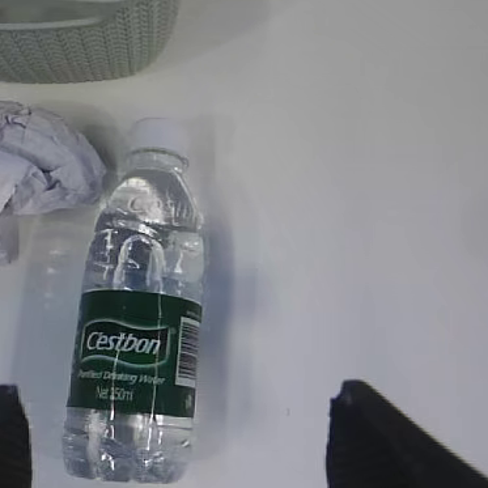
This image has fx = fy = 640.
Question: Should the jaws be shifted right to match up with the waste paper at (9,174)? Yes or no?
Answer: no

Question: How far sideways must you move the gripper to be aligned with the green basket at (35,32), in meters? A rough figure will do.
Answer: 0.06 meters left

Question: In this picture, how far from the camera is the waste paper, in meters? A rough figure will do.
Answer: 0.32 meters

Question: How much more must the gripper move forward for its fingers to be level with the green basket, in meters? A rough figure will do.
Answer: 0.23 meters

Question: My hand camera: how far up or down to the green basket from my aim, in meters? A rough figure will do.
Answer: 0.05 meters up

